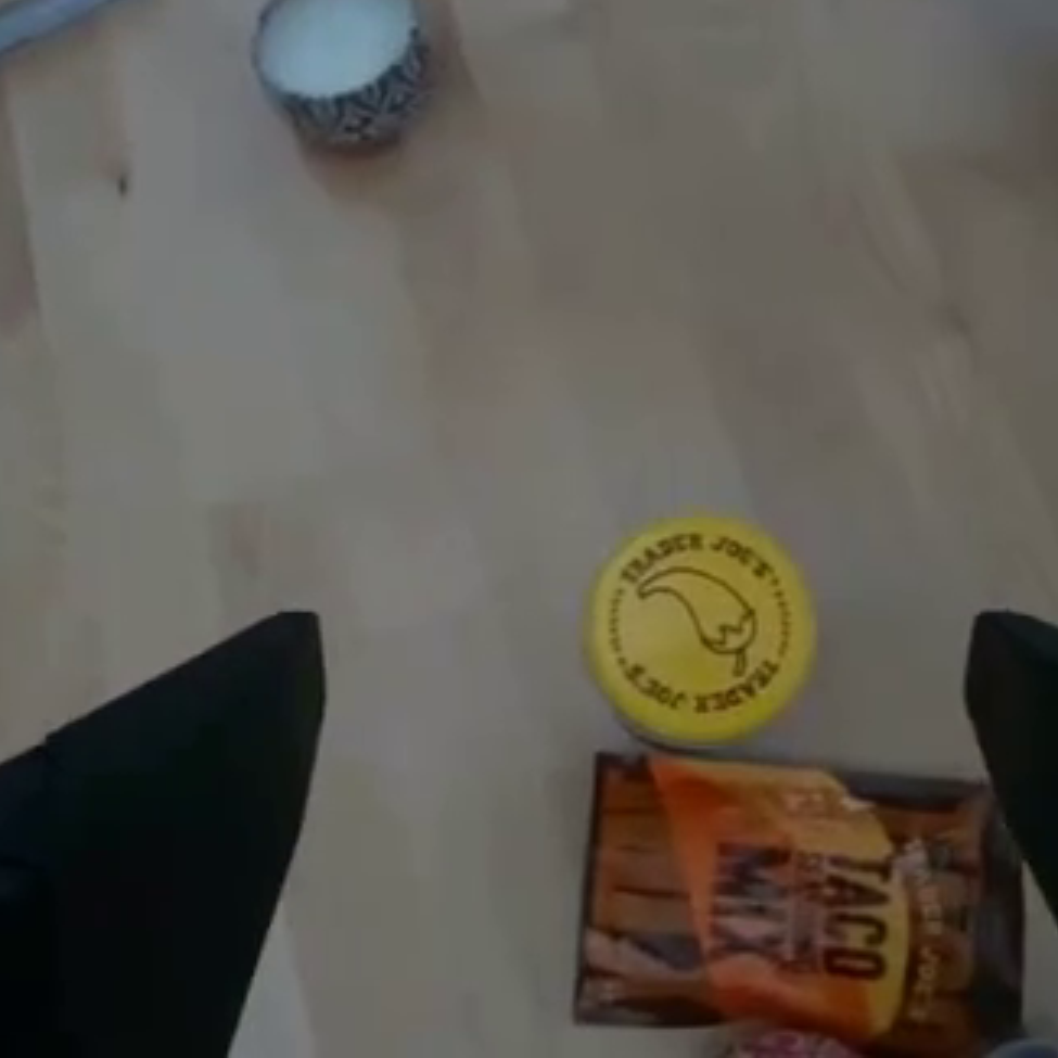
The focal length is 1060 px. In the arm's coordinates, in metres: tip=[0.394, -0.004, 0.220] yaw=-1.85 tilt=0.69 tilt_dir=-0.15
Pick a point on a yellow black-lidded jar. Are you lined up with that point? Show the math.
Yellow black-lidded jar: pixel (701, 629)
Going straight down, the gripper lands at: (653, 740)
Gap right in the picture: about 0.010 m
Gap up in the picture: about 0.023 m
Picture right, in the arm's axes = (cos(yaw), sin(yaw)) = (cos(-1.85), sin(-1.85)) = (-0.276, -0.961)
Picture up, in the arm's axes = (-sin(yaw), cos(yaw)) = (0.961, -0.276)
Move = gap right * picture right + gap up * picture up = 0.010 * (-0.276, -0.961) + 0.023 * (0.961, -0.276) = (0.019, -0.016) m
Goal = tip + move = (0.394, -0.004) + (0.019, -0.016) = (0.413, -0.020) m
Distance to move = sqrt(0.019^2 + (-0.016)^2) = 0.025 m
Lined up (within 0.02 m)? 0.025 >= 0.02, so no
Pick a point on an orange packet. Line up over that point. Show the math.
Orange packet: pixel (802, 893)
Going straight down, the gripper lands at: (653, 740)
Gap right in the picture: about 0.040 m
Gap up in the picture: about -0.034 m
Picture right, in the arm's axes = (cos(yaw), sin(yaw)) = (cos(-1.85), sin(-1.85)) = (-0.276, -0.961)
Picture up, in the arm's axes = (-sin(yaw), cos(yaw)) = (0.961, -0.276)
Move = gap right * picture right + gap up * picture up = 0.040 * (-0.276, -0.961) + (-0.034) * (0.961, -0.276) = (-0.044, -0.029) m
Goal = tip + move = (0.394, -0.004) + (-0.044, -0.029) = (0.350, -0.033) m
Distance to move = sqrt((-0.044)^2 + (-0.029)^2) = 0.053 m
Already lined up (within 0.02 m)? 0.053 >= 0.02, so no
